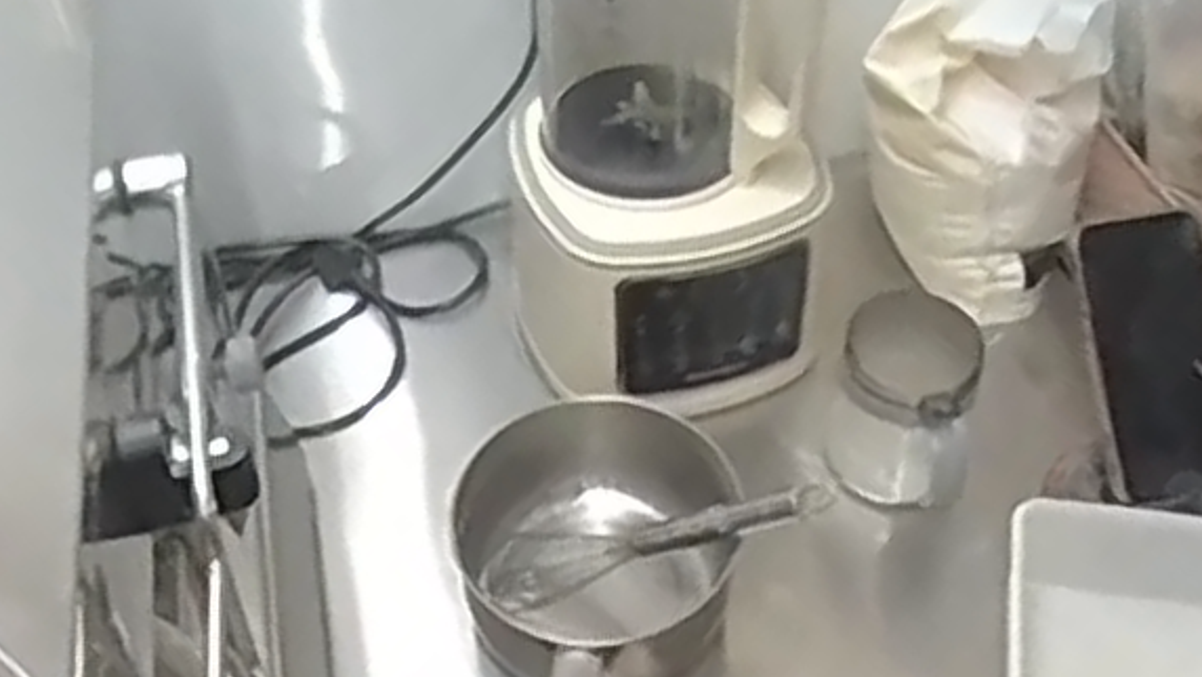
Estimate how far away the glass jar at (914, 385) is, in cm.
84.9
